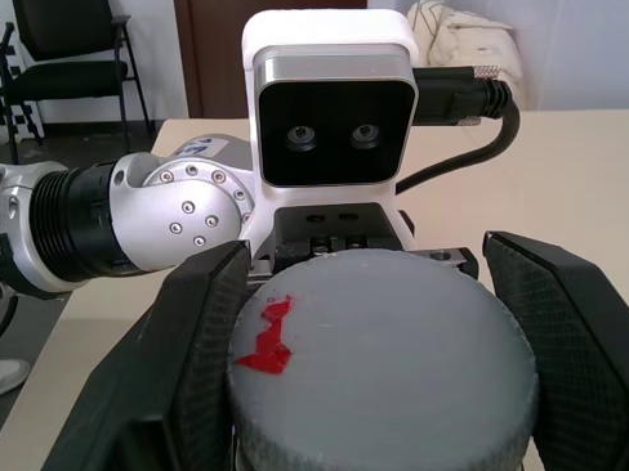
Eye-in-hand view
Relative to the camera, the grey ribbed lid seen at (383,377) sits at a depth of 7.3 centimeters.
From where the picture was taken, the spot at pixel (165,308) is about 7.2 centimeters away.
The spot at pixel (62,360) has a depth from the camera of 32.1 centimeters.
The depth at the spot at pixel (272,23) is 13.3 centimeters.
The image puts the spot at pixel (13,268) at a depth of 23.9 centimeters.
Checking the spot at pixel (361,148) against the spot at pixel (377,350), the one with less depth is the spot at pixel (377,350).
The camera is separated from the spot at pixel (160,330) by 6.8 centimeters.
